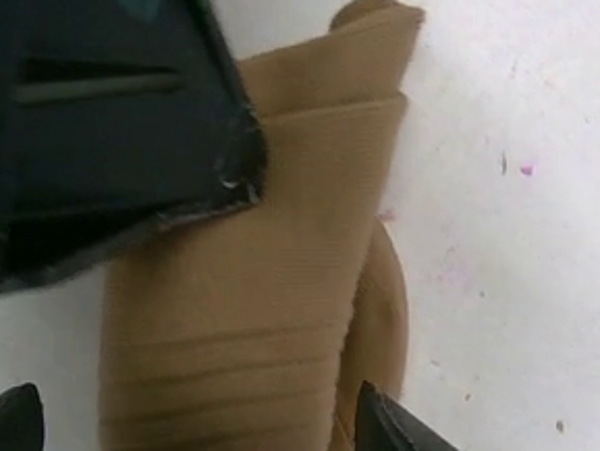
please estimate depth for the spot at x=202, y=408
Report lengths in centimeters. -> 15.2 centimeters
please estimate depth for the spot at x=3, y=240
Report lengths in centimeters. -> 9.0 centimeters
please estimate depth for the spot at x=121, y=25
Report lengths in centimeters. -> 11.6 centimeters
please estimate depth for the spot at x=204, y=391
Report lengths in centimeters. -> 15.2 centimeters
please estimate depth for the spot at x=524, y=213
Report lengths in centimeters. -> 21.9 centimeters
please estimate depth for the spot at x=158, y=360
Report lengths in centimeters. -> 15.1 centimeters
